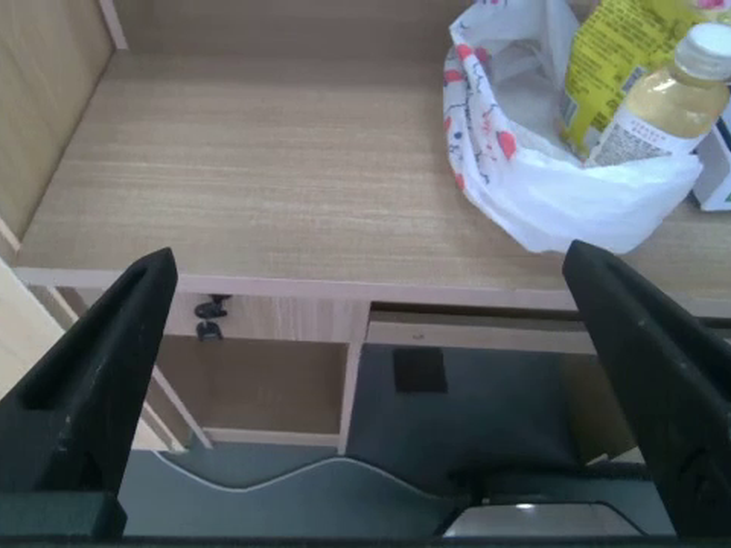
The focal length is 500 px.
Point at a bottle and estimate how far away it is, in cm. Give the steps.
Position in the image: (675, 104)
Opposite edges: (639, 82), (710, 129)
Apparent span = sqrt((710 - 639)^2 + (129 - 82)^2) = 85 px
Physical span ≈ 5.6 cm
Distance from the camera = focal length * physical span / apparent span = 500 * 5.6 / 85 = 32.9 cm
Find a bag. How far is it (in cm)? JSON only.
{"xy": [556, 203], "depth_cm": 36.3}
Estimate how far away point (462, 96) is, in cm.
45.6
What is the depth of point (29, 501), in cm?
6.5
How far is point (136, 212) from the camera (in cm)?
44.1
